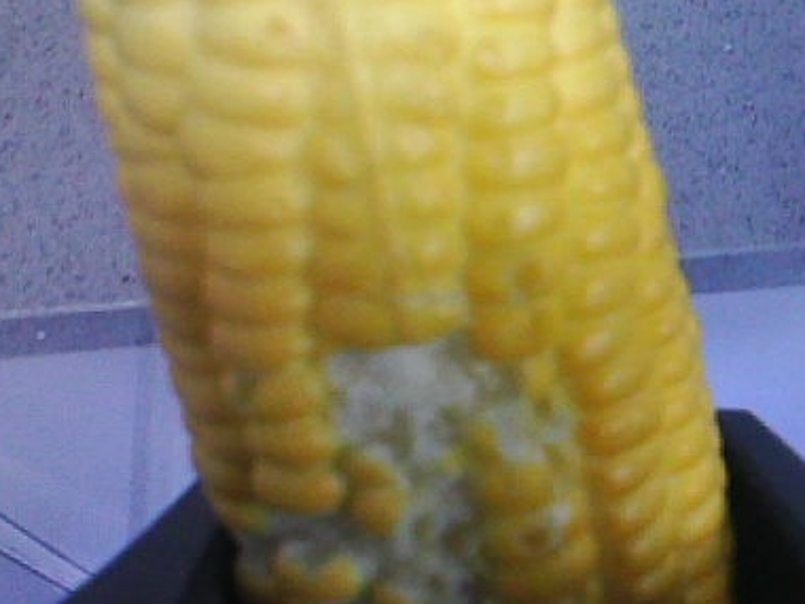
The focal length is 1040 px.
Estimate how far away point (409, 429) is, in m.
0.084
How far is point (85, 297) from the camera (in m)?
0.432
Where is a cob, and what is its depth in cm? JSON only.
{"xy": [395, 189], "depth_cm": 7.9}
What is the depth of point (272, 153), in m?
0.078
